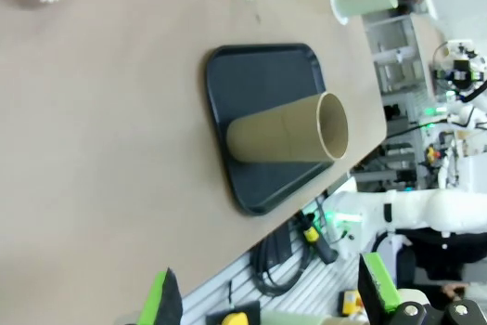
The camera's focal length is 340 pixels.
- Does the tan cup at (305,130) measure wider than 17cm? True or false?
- false
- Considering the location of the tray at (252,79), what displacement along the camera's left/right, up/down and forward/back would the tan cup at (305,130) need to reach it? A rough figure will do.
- left 6cm, then up 9cm, then forward 16cm
